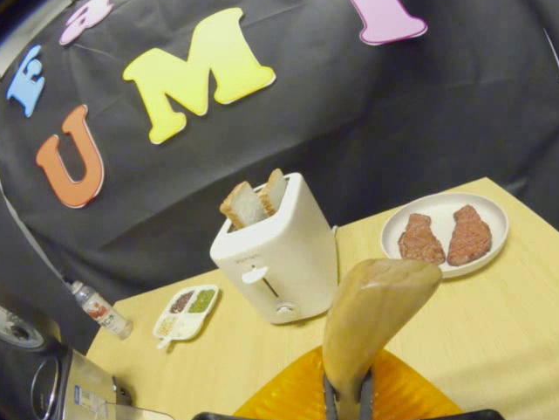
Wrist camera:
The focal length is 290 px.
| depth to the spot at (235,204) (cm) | 42.4 |
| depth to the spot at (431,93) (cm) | 53.9 |
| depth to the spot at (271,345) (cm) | 37.2 |
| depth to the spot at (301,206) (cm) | 40.1 |
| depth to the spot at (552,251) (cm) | 23.4 |
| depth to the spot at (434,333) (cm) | 25.3 |
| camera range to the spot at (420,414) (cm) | 6.1 |
